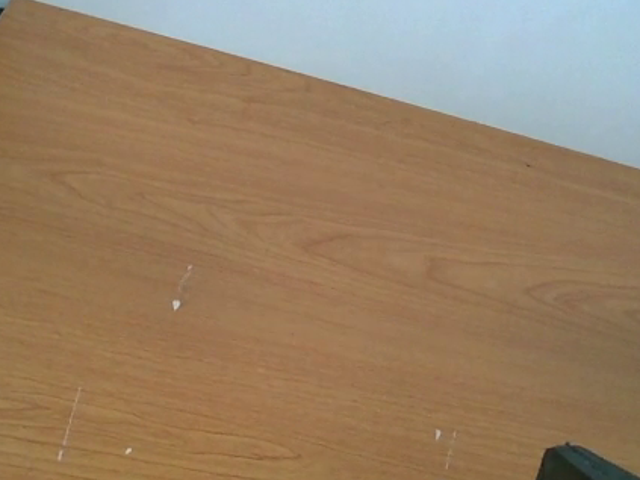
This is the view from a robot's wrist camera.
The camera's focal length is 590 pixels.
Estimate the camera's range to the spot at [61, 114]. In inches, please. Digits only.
19
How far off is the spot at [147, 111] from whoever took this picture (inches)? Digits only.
20
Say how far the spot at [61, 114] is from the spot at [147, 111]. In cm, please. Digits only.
7
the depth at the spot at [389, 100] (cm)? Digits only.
62
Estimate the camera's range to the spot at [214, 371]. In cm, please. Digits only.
39
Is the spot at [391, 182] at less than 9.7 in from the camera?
No
